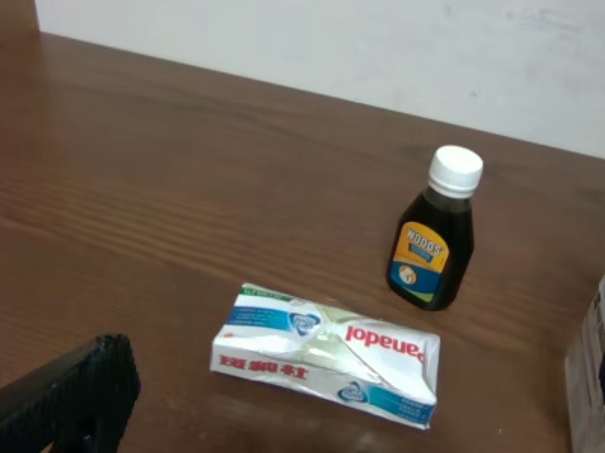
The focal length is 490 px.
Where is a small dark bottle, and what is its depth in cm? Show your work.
Position in the image: (433, 248)
Edges: (401, 217), (472, 236)
Span in pixels = √((472 - 401)² + (236 - 217)²) = 73 px
Real span ≈ 4.6 cm
Distance = focal length × real span / span in pixels = 490 × 4.6 / 73 = 30.9 cm
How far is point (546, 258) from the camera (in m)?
0.413
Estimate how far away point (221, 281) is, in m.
0.335
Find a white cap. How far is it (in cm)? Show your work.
Position in the image: (452, 174)
Edges: (447, 196), (463, 148)
Span in pixels = √((463 - 447)² + (196 - 148)²) = 51 px
Real span ≈ 3.0 cm
Distance = focal length × real span / span in pixels = 490 × 3.0 / 51 = 28.8 cm
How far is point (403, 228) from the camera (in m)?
0.324
